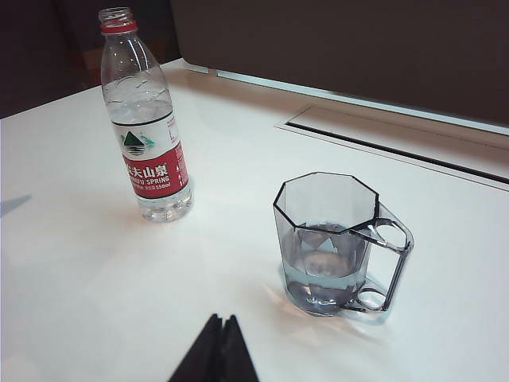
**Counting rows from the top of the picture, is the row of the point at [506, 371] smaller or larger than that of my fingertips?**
larger

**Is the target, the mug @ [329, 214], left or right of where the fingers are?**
right

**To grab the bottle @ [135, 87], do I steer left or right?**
left

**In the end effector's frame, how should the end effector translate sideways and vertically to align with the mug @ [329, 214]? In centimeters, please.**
6.9 right, 11.0 down

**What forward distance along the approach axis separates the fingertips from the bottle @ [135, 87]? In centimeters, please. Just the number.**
27.9

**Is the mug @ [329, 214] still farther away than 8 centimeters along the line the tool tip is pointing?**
yes

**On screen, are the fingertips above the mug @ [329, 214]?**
no

